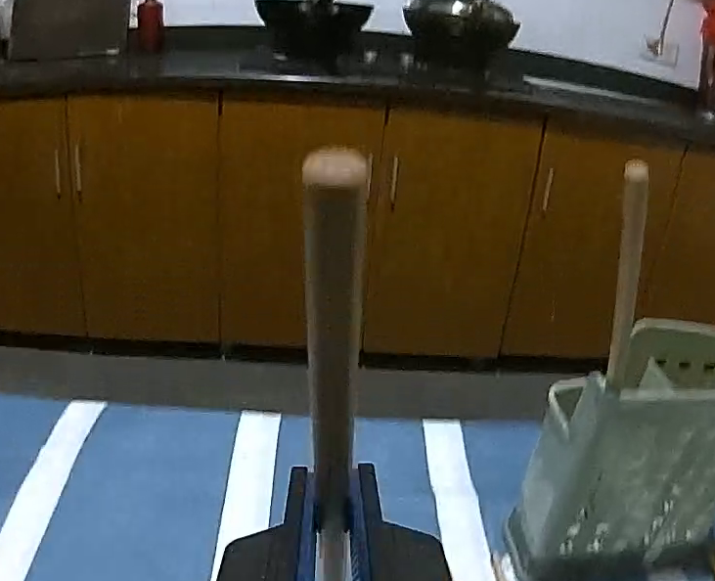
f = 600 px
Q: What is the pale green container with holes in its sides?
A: It is a holder that looks made for utensils.
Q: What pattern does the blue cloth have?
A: White stripes
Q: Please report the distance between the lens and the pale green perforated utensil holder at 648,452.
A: 0.27 m
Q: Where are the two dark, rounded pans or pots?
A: On the dark countertop
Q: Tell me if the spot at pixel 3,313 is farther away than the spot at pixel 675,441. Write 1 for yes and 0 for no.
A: 1
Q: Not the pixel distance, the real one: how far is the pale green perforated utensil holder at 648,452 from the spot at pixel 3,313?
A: 1.70 m
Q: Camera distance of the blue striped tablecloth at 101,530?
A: 0.31 m
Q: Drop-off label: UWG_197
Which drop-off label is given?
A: The drop-off label is UWG_197.
